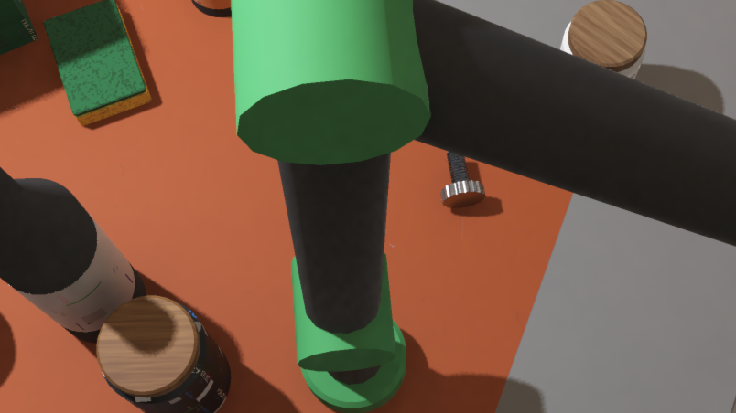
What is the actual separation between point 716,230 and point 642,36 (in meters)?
0.451

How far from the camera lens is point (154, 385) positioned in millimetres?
729

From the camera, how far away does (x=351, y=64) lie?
12.82 inches

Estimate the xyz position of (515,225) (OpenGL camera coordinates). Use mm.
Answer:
(130, -17, -907)

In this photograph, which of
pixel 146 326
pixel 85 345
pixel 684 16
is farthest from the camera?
pixel 684 16

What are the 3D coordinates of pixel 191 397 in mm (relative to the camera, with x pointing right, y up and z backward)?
(-132, -143, -773)

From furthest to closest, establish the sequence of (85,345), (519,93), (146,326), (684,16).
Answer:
(684,16) > (85,345) > (146,326) > (519,93)

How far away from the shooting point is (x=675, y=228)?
900mm

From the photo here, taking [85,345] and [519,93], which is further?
[85,345]

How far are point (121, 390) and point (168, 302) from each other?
0.231 feet

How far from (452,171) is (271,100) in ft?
1.904

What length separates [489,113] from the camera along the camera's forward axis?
1.209 feet

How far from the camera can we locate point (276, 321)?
88.4cm

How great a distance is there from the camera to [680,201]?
0.410 m

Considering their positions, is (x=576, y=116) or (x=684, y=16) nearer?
(x=576, y=116)

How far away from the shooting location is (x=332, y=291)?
579 mm

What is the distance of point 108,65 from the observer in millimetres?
949

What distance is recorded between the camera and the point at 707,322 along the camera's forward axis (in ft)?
2.852

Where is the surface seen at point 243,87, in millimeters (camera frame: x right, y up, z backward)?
(-41, 39, -341)

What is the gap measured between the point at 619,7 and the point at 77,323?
511 millimetres

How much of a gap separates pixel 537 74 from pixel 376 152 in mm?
65

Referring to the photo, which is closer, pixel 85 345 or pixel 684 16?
pixel 85 345

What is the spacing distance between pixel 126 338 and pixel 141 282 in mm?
151
